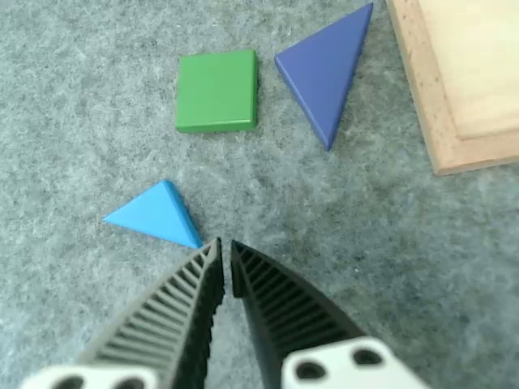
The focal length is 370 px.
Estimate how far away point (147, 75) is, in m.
0.190
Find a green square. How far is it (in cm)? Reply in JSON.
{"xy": [216, 84], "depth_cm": 17.1}
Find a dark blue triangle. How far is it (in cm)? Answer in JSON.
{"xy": [316, 68], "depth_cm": 16.0}
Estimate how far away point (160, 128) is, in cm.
18.2
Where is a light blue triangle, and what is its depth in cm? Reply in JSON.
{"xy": [157, 212], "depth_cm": 16.6}
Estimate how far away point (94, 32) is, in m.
0.201
